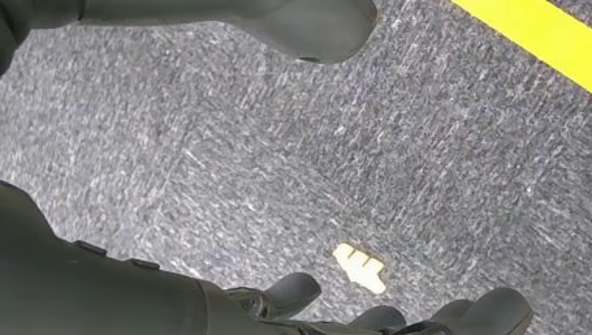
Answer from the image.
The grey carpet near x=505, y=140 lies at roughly 69.4 centimeters from the camera.
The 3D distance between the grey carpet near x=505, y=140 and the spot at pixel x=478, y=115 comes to 4.8 centimeters.
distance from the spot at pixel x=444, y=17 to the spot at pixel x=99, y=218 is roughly 78.7 centimeters
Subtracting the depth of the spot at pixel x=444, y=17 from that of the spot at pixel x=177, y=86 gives 28.3 centimeters.
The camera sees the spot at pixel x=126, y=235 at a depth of 113.1 centimeters.
